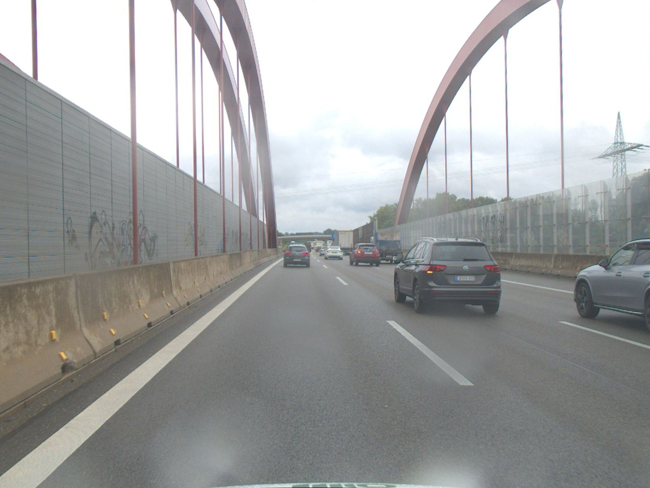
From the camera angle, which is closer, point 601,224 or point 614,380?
point 614,380

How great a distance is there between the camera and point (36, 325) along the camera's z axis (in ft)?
21.6

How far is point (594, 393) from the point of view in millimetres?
6970

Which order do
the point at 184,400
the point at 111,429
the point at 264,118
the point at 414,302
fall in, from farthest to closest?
the point at 264,118 → the point at 414,302 → the point at 184,400 → the point at 111,429

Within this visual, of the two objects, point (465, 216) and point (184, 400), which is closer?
point (184, 400)

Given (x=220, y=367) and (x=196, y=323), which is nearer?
(x=220, y=367)

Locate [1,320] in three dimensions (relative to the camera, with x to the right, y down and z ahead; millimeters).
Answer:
(-2894, 653, 5807)

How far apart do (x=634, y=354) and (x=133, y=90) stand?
13.1 meters

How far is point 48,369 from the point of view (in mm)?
6482

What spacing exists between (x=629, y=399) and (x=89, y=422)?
516 cm

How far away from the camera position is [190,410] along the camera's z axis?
5.97 m

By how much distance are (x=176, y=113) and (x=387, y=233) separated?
2492 centimetres

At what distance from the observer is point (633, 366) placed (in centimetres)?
845

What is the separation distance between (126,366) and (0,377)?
7.82ft

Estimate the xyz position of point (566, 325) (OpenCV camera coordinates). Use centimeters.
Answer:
(457, 148, 1257)

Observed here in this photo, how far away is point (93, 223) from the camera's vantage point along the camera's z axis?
17.2m

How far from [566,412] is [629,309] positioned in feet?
24.0

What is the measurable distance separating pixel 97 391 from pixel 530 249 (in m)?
35.9

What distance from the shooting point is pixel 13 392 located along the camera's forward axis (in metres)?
5.58

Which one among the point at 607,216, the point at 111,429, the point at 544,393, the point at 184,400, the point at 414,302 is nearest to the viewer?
the point at 111,429

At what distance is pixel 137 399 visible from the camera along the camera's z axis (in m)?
6.47

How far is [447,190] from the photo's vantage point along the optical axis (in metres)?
67.2

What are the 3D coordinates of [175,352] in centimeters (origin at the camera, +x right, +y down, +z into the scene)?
(-205, 142, 899)
